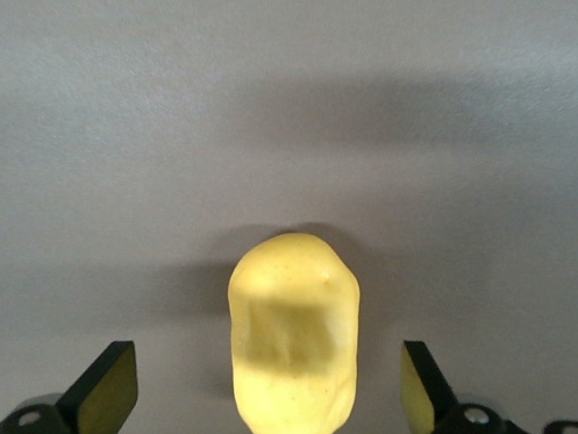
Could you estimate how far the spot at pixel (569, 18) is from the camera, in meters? 0.186 m.
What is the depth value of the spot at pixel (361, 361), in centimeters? 22.7 cm.
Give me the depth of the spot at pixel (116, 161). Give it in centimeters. 20.5 cm.
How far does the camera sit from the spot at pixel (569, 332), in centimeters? 22.1 cm.
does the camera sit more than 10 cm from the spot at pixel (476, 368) Yes.
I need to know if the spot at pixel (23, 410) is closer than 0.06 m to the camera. No.
